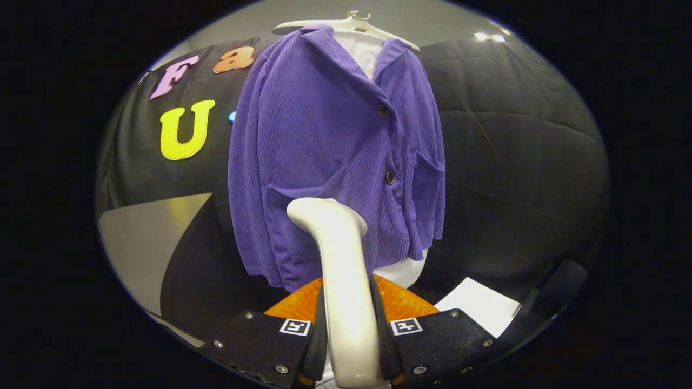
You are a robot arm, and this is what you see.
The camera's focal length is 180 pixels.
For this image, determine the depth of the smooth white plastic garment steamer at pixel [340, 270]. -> Maybe 11.5 cm.
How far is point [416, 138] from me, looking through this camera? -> Roughly 27.5 cm from the viewpoint.
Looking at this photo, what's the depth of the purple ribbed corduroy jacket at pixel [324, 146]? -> It's about 22.9 cm away.
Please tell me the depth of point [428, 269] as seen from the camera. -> The camera is 82.3 cm from point [428, 269].
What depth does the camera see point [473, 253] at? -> Close to 62.1 cm.
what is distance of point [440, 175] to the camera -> It's about 28.4 cm away.
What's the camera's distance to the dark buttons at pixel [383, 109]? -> It's about 23.5 cm away.
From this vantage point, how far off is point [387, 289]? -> Estimated at 11.0 cm.
